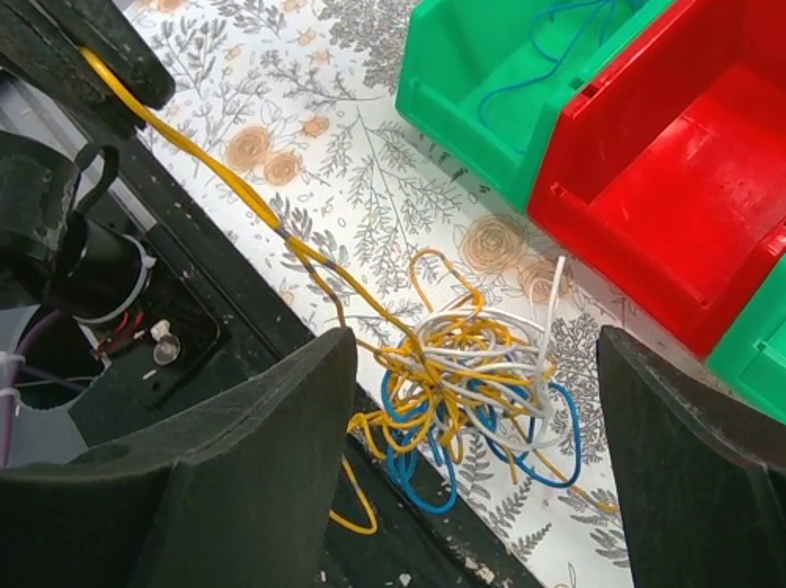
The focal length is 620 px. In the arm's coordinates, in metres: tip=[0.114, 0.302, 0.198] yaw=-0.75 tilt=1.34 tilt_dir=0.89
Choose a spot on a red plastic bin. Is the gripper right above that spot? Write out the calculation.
Red plastic bin: at (702, 154)
Where the gripper would land: (583, 458)
Gap right in the image ≈ 0.081 m
Gap up in the image ≈ 0.164 m
Image right, in the arm's axes = (cos(yaw), sin(yaw)) = (cos(-0.75), sin(-0.75)) = (0.732, -0.682)
Image up, in the arm's axes = (-sin(yaw), cos(yaw)) = (0.682, 0.732)
Move = gap right × image right + gap up × image up = 0.081 × (0.732, -0.682) + 0.164 × (0.682, 0.732) = (0.171, 0.065) m
Goal = tip + move = (0.114, 0.302) + (0.171, 0.065) = (0.285, 0.367) m
Length of the move = √(0.171² + 0.065²) = 0.183 m
Lined up (within 0.02 m)? 0.183 ≥ 0.02, so no
